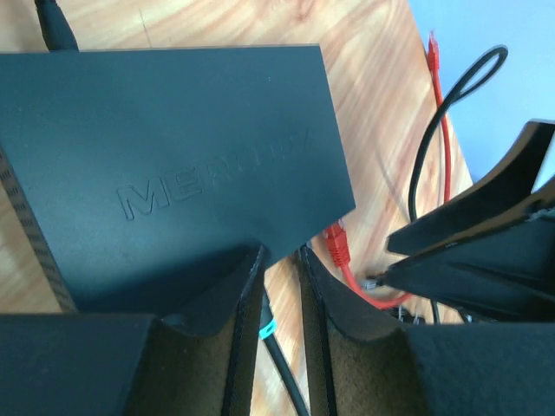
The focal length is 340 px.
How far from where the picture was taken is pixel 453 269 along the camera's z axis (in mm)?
174

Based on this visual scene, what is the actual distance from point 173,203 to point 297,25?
15.9 centimetres

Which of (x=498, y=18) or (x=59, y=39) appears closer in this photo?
(x=59, y=39)

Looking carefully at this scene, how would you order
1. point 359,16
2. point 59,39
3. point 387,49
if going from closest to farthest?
point 59,39, point 359,16, point 387,49

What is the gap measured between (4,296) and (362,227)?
0.22 metres

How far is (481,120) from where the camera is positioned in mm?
472

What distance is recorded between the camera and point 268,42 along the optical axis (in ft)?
0.65

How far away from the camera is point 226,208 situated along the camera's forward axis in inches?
5.53

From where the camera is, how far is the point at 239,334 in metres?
0.07

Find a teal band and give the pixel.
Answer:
(269,329)

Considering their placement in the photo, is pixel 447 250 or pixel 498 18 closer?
pixel 447 250

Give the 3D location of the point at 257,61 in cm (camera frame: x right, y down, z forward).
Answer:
(-1.2, -6.9, 15.5)

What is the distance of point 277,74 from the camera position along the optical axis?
164 mm

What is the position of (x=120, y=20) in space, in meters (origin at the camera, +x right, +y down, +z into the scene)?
(-0.067, -0.078, 0.137)

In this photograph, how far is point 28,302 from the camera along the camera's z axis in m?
0.11

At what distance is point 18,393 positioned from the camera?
2.9cm

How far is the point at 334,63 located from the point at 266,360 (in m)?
0.21

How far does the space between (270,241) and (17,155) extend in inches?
3.91
